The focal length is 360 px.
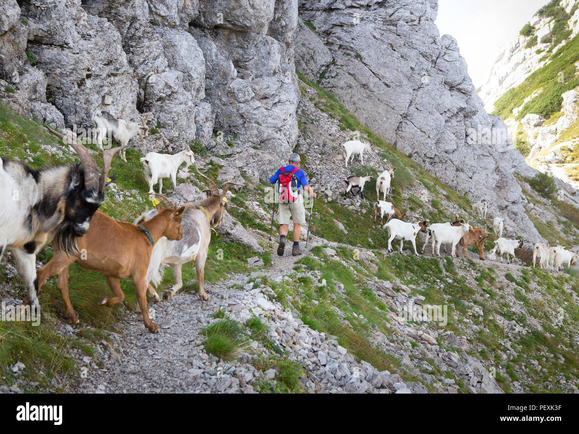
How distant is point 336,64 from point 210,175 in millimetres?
19638

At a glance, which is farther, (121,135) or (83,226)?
(121,135)

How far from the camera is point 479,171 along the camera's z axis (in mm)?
29610

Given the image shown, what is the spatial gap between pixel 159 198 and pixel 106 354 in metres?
2.85

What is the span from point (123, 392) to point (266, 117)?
18103mm

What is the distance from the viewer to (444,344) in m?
9.64

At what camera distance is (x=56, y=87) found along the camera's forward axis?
12.6m

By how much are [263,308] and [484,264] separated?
14468mm

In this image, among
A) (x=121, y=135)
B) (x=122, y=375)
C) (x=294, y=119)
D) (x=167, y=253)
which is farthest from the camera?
(x=294, y=119)

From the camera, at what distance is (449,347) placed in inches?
383

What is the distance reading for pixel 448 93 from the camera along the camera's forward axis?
3084cm

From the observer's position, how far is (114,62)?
46.1ft

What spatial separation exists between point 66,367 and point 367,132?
2563cm

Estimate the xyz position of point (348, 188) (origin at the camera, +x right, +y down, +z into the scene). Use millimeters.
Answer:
(3259, -1558, 19585)

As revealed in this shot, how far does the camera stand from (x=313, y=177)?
21.0 m

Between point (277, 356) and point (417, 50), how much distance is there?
3240 centimetres

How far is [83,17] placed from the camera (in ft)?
43.8

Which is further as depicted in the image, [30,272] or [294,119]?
[294,119]

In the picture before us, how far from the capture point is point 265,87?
21075mm

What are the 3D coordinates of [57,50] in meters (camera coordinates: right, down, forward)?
(-8.13, -5.85, 12.49)

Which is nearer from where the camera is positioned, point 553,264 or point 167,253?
point 167,253

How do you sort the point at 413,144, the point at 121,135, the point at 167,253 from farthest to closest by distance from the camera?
the point at 413,144 → the point at 121,135 → the point at 167,253

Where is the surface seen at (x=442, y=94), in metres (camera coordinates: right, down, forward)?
(13.10, -10.45, 30.49)
